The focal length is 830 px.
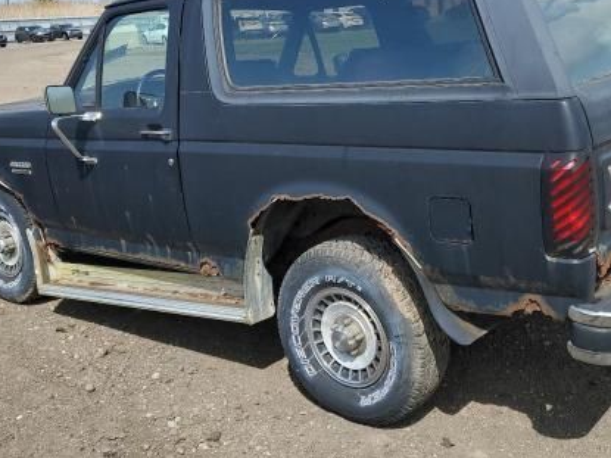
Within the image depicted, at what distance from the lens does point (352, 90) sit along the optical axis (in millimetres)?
3701

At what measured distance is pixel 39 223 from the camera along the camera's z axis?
5.61 m

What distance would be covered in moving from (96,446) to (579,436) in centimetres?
222

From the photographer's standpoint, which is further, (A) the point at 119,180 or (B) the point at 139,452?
(A) the point at 119,180

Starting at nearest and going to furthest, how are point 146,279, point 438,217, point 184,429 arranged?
point 438,217, point 184,429, point 146,279

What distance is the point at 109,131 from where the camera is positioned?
4770 millimetres

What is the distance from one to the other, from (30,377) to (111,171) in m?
1.24

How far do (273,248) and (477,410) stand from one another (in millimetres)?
1276

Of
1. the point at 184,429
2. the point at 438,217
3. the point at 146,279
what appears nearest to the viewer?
the point at 438,217

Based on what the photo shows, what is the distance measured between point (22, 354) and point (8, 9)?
73.3 meters

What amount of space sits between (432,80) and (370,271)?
0.89m

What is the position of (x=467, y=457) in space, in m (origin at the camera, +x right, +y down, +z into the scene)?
(0.70, 0.99, 3.65)

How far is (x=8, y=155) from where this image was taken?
562 centimetres

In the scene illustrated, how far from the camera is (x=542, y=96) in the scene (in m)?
3.04

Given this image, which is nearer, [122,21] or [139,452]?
[139,452]

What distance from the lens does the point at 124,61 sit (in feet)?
15.8

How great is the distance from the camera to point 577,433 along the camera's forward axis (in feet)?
12.3

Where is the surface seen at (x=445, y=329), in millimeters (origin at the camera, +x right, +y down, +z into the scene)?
(595, 425, 3543)

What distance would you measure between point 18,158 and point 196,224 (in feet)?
5.76

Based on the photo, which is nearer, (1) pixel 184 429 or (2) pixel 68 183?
(1) pixel 184 429

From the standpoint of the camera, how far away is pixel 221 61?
4.25 meters

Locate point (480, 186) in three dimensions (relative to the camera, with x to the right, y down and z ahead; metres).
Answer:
(0.68, -0.17, 3.22)

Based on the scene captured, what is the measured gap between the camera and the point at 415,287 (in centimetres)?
374
